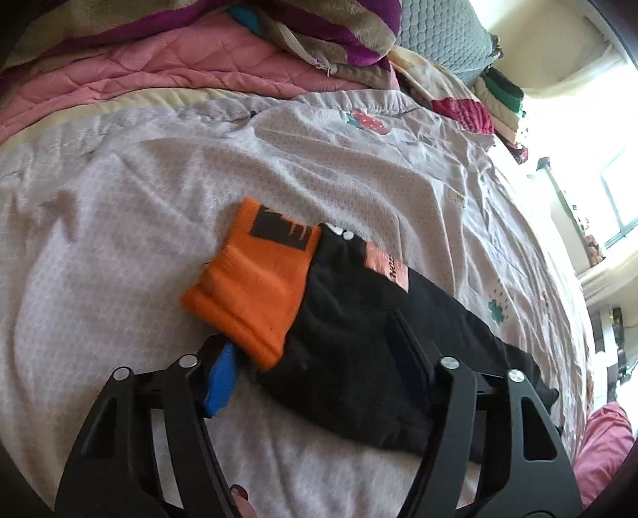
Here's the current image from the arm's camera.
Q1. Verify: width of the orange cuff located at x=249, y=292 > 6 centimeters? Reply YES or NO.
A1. NO

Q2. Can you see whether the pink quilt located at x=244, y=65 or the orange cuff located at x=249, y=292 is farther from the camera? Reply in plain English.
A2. Of the two, the pink quilt located at x=244, y=65 and the orange cuff located at x=249, y=292, the farther is the pink quilt.

